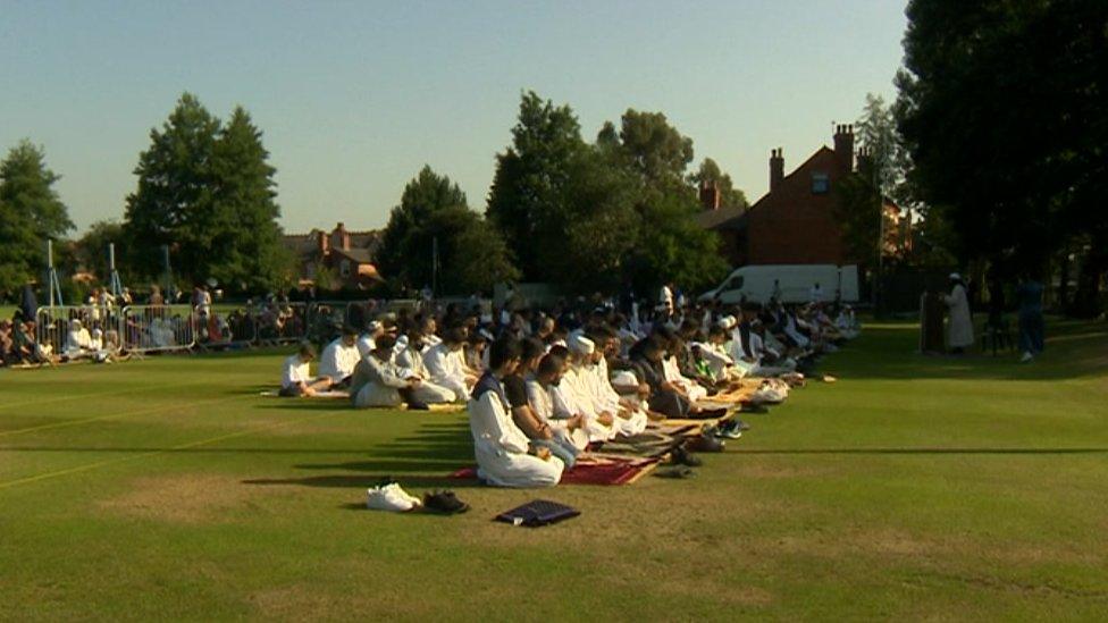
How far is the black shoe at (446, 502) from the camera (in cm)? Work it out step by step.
Opposite edges: (422, 504), (469, 505)
True size parallel to the image plane ≈ 39.5 cm
Apparent size = sqrt((469 - 422)^2 + (505 - 504)^2) = 47 px
Focal length ≈ 1240 px
Depth = focal length * true size / apparent size = 1240 * 39.5 / 47 = 1042.1 cm
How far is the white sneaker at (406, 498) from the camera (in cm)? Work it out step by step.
Opposite edges: (385, 502), (422, 502)
True size parallel to the image plane ≈ 31.8 cm
Apparent size = 422 - 385 = 37 px
Depth = focal length * true size / apparent size = 1240 * 31.8 / 37 = 1065.7 cm
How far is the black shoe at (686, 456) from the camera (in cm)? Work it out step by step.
Opposite edges: (669, 454), (702, 461)
True size parallel to the image plane ≈ 36.1 cm
Apparent size = sqrt((702 - 669)^2 + (461 - 454)^2) = 34 px
Depth = focal length * true size / apparent size = 1240 * 36.1 / 34 = 1316.6 cm
